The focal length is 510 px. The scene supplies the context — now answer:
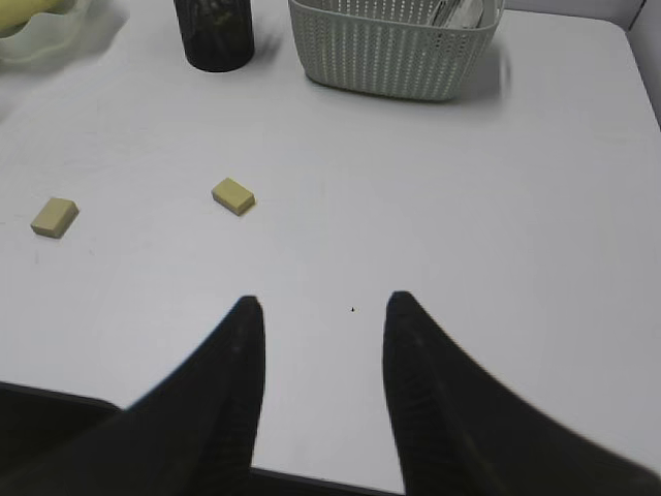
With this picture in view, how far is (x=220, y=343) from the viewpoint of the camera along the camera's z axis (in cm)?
9.3

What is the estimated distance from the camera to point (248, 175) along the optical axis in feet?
1.455

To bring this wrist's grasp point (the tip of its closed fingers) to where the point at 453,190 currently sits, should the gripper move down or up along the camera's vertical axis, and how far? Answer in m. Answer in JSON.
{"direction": "up", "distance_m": 0.059}

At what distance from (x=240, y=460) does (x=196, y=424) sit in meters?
0.026

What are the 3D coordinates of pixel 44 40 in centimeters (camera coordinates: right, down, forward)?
(-29.8, -19.5, 52.8)

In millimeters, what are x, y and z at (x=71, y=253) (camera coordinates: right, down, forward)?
(-199, 19, 390)

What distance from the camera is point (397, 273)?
1.258ft

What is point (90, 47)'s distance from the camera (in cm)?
55.4

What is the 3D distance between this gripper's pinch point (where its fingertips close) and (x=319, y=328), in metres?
0.238

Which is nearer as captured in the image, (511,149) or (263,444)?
(263,444)

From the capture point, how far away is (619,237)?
0.408 meters

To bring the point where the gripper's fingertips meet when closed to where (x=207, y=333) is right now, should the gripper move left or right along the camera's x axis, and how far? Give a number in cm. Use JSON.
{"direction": "left", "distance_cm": 8.6}

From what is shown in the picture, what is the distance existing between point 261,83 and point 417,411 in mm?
477

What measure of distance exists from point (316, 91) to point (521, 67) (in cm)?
22.2

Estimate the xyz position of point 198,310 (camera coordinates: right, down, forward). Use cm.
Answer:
(-9.6, 5.8, 36.2)

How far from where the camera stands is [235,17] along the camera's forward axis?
0.508 meters

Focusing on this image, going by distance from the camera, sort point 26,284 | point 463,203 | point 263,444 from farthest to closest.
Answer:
point 463,203 → point 26,284 → point 263,444

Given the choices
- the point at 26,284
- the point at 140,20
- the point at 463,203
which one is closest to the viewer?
the point at 26,284

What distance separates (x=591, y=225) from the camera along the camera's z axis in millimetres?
414

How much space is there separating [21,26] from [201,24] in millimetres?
214

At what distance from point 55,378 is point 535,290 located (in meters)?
0.337

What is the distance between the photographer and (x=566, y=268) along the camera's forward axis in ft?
1.277

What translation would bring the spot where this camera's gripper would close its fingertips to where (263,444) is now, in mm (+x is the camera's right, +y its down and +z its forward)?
(-40, 105, 187)

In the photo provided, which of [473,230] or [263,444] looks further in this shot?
[473,230]

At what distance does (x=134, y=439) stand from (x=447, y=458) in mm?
42

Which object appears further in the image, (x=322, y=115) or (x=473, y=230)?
(x=322, y=115)

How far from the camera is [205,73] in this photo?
53.0 centimetres
